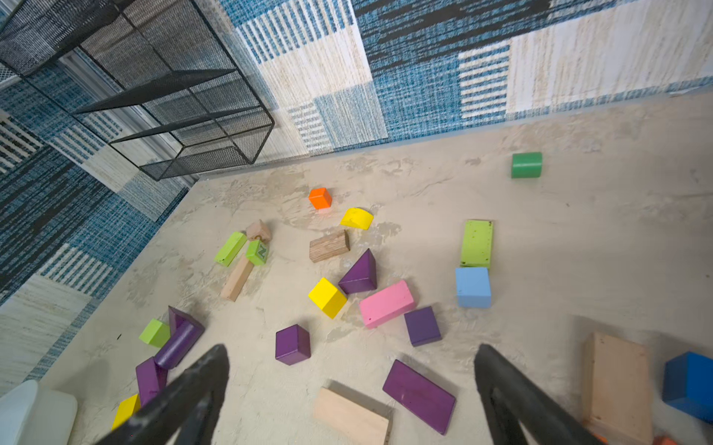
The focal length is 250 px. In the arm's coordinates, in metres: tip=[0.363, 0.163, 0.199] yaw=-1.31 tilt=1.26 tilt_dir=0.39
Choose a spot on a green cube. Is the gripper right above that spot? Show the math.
Green cube: at (476, 251)
Where the gripper would land: (428, 427)
Offset right in the image ≈ 0.083 m
Offset up in the image ≈ 0.144 m
Image right, in the arm's axes = (cos(yaw), sin(yaw)) = (cos(-1.31), sin(-1.31)) = (0.258, -0.966)
Image up, in the arm's axes = (-sin(yaw), cos(yaw)) = (0.966, 0.258)
Move = offset right × image right + offset up × image up = 0.083 × (0.258, -0.966) + 0.144 × (0.966, 0.258) = (0.161, -0.043) m
New position = tip + move = (0.363, 0.163) + (0.161, -0.043) = (0.524, 0.120) m
Length of the move = √(0.161² + (-0.043)²) = 0.167 m
Lined up (within 0.02 m)? 0.167 ≥ 0.02, so no
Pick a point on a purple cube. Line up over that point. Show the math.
Purple cube: at (293, 351)
Where the gripper would land: (428, 427)
Offset right in the image ≈ -0.132 m
Offset up in the image ≈ 0.064 m
Image right, in the arm's axes = (cos(yaw), sin(yaw)) = (cos(-1.31), sin(-1.31)) = (0.258, -0.966)
Image up, in the arm's axes = (-sin(yaw), cos(yaw)) = (0.966, 0.258)
Move = offset right × image right + offset up × image up = -0.132 × (0.258, -0.966) + 0.064 × (0.966, 0.258) = (0.028, 0.144) m
New position = tip + move = (0.363, 0.163) + (0.028, 0.144) = (0.391, 0.307) m
Length of the move = √(0.028² + 0.144²) = 0.147 m
Lined up already (within 0.02 m)? 0.147 ≥ 0.02, so no
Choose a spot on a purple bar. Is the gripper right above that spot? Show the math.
Purple bar: at (412, 390)
Where the gripper would land: (428, 427)
Offset right in the image ≈ -0.010 m
Offset up in the image ≈ 0.025 m
Image right, in the arm's axes = (cos(yaw), sin(yaw)) = (cos(-1.31), sin(-1.31)) = (0.258, -0.966)
Image up, in the arm's axes = (-sin(yaw), cos(yaw)) = (0.966, 0.258)
Move = offset right × image right + offset up × image up = -0.010 × (0.258, -0.966) + 0.025 × (0.966, 0.258) = (0.022, 0.016) m
New position = tip + move = (0.363, 0.163) + (0.022, 0.016) = (0.385, 0.179) m
Length of the move = √(0.022² + 0.016²) = 0.027 m
Lined up (within 0.02 m)? 0.027 ≥ 0.02, so no
